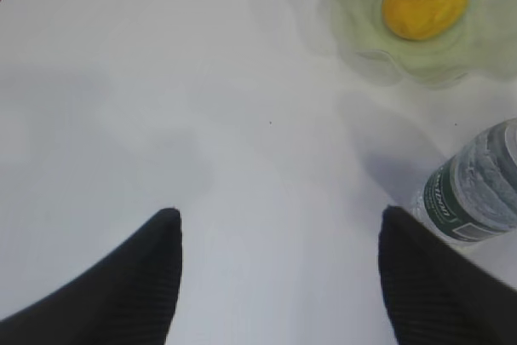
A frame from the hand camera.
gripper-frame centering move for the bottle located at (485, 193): right: 116 mm; down: 47 mm
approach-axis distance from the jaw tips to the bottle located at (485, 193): 107 mm
